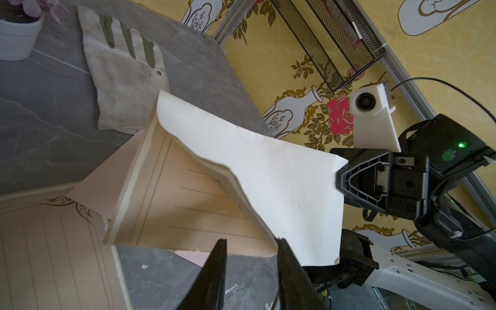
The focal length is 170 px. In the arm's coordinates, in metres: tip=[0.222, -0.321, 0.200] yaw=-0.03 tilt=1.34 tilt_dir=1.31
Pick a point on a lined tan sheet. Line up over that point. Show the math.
Lined tan sheet: at (57, 264)
Spot straight below the gripper: (129, 290)
Error right in the image ~ -0.071 m
Error up in the image ~ 0.013 m
Image right, in the arm's axes = (cos(yaw), sin(yaw)) = (cos(-0.03), sin(-0.03)) = (1.000, -0.030)
Image up, in the arm's axes = (-sin(yaw), cos(yaw)) = (0.030, 1.000)
Move = error right * image right + error up * image up = -0.071 * (1.000, -0.030) + 0.013 * (0.030, 1.000) = (-0.071, 0.015) m
Target = tip + move = (0.222, -0.321) + (-0.071, 0.015) = (0.151, -0.306) m
Distance to move = sqrt((-0.071)**2 + 0.015**2) = 0.073 m
Lined up to begin with (within 0.02 m)? 0.073 >= 0.02, so no
